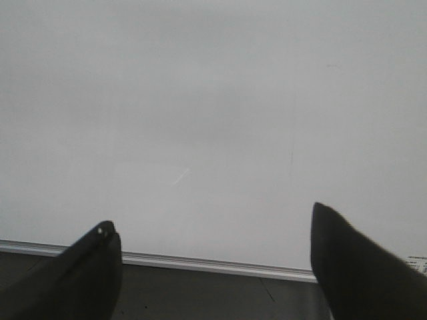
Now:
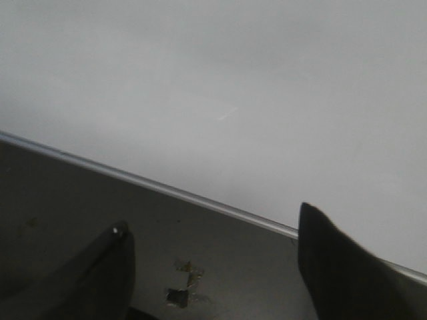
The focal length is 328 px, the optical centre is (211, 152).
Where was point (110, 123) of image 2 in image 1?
[37, 191]
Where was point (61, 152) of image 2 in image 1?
out of view
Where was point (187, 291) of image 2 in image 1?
out of view
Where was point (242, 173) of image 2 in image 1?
[189, 215]
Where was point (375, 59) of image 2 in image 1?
[281, 72]
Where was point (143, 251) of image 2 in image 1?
out of view
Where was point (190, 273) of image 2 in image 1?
out of view
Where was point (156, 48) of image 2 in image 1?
[73, 100]
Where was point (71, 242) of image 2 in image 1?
out of view
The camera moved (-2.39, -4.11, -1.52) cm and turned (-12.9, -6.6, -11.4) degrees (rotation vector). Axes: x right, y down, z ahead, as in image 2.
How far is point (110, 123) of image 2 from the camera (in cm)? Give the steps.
In image 1: (37, 191)
Lens distortion: small
With the camera's turn undone = (37, 191) rotated by (12.9, 6.6, 11.4) degrees = (84, 87)
Parallax in y = 87 - 123 = -36 px
Pixels from centre = 87 - 152 = -65 px
Depth = (focal length * move down - pixels from centre * move ahead) / parallax = (328 * (-4.11) - (-65) * (-1.52)) / (-36) = (-1348.08 - 98.8) / (-36) = -1446.88 / (-36) = 40.2 cm
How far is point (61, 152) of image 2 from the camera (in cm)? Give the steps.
In image 1: out of view, so can't triangulate
Estimated depth: about 46.6 cm
